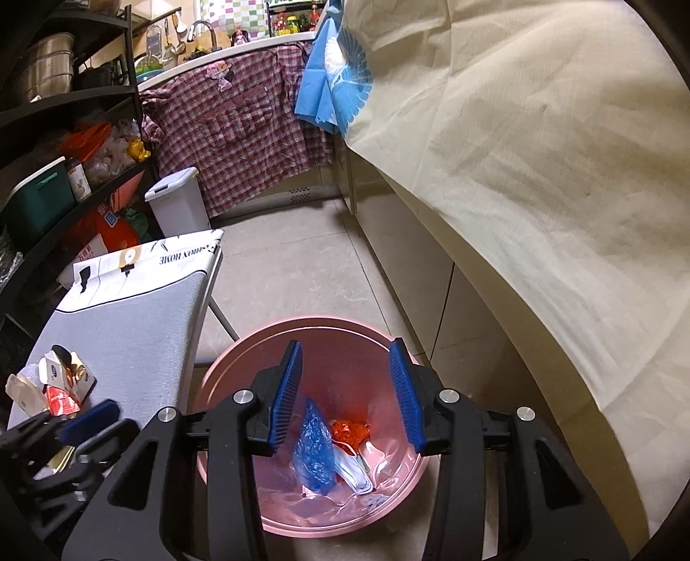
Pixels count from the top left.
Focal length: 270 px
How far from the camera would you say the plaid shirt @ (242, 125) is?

90.2 cm

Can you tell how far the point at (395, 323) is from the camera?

66.1 cm

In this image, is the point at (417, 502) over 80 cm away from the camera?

no

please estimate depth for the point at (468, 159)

13.4 cm

